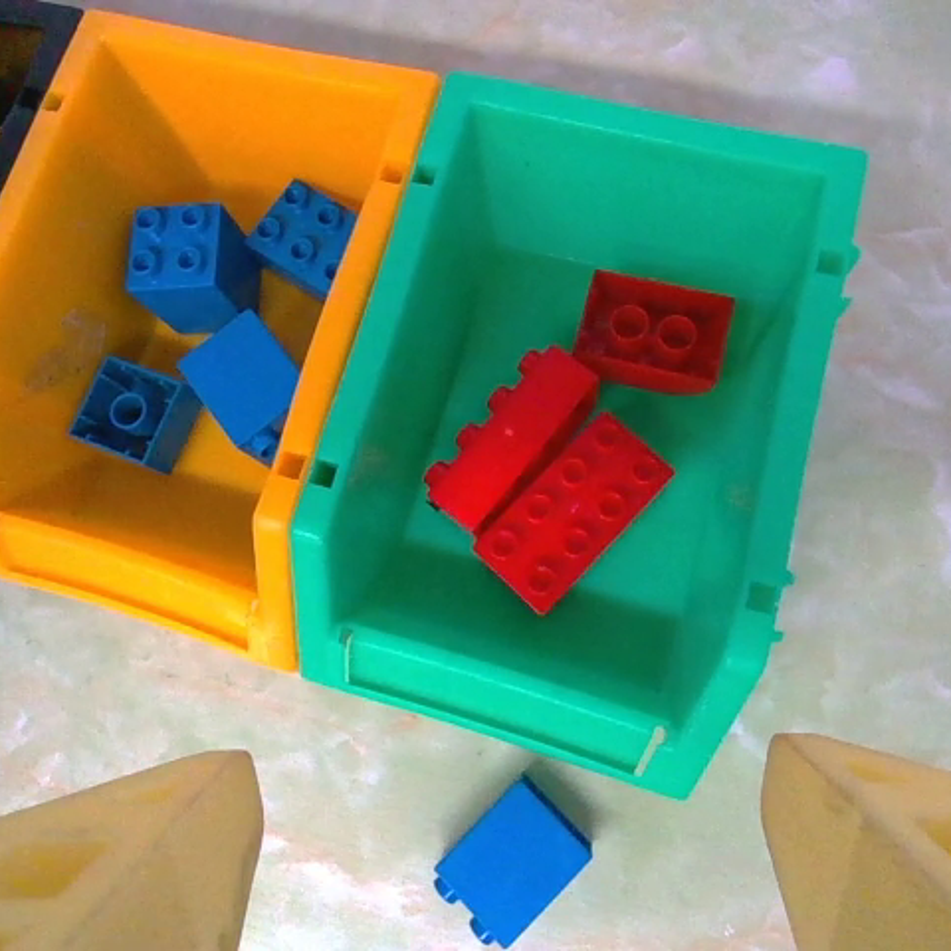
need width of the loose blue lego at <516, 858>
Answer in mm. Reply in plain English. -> The estimated width of the loose blue lego at <516, 858> is 40 mm.
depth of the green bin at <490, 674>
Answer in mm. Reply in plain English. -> The range from the camera to the green bin at <490, 674> is 217 mm.
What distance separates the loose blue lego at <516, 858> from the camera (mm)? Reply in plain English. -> The distance between the lens and the loose blue lego at <516, 858> is 234 mm.
